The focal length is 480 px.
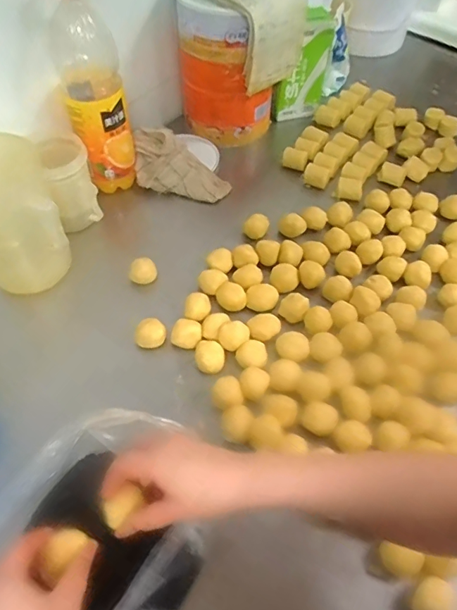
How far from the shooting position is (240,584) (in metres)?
0.53

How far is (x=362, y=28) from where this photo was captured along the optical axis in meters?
1.09

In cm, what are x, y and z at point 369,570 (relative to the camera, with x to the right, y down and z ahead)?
(15.2, 28.6, 52.4)

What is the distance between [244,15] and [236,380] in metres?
0.55

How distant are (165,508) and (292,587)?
218mm

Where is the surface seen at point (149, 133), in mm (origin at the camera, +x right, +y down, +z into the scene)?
(-137, -297, 814)

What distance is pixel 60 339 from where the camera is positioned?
32.18 inches

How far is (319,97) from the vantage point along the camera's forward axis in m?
0.98

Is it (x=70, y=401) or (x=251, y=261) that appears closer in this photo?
(x=251, y=261)

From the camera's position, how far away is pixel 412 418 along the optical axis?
60.5 centimetres

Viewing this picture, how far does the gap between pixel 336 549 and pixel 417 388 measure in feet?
0.76

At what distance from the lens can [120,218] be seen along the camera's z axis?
0.85 meters

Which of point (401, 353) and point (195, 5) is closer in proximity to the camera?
point (401, 353)

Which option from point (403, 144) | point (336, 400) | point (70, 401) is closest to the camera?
point (336, 400)

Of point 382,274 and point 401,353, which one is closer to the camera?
point 401,353

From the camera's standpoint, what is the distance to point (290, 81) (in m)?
0.90

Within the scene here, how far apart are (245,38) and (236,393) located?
549 mm

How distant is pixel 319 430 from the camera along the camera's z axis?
603 millimetres

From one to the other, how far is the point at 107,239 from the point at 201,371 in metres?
0.33

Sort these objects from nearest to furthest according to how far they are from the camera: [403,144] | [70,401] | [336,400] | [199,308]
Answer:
[336,400] → [199,308] → [70,401] → [403,144]

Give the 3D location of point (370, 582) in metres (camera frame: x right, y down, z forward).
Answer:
(0.151, 0.295, 0.517)

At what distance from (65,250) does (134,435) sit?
322mm

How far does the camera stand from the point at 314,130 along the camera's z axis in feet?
2.99
